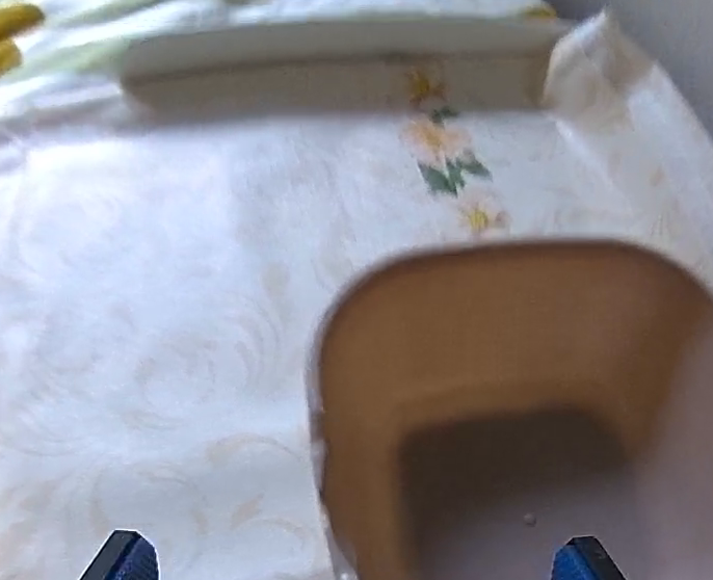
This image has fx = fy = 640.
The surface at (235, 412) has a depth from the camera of 22.2 centimetres.
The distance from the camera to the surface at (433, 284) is 19.3 centimetres.
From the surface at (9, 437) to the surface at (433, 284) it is 15.9 centimetres.
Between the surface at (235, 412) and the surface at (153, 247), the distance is 8.6 centimetres.
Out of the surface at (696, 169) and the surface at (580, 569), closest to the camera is the surface at (580, 569).
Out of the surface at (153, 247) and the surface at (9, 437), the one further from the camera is the surface at (153, 247).
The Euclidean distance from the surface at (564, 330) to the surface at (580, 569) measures 13.2 centimetres.
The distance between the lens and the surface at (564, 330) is 21.6 centimetres.
